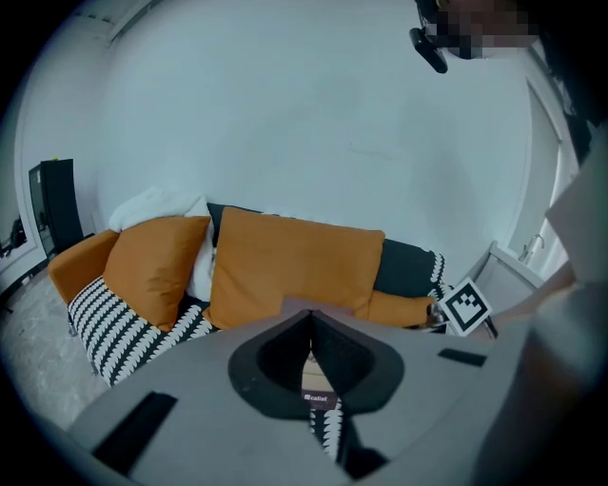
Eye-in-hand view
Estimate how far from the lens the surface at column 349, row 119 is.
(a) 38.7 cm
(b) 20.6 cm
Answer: a
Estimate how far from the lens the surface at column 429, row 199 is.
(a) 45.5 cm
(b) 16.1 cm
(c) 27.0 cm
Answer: a
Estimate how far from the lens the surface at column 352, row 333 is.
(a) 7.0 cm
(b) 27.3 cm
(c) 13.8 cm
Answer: a
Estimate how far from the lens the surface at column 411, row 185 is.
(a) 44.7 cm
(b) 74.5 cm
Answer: a
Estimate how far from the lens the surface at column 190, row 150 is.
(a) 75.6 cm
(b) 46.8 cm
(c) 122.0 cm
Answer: b
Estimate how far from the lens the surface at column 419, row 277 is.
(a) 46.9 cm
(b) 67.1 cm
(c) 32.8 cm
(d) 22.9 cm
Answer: a
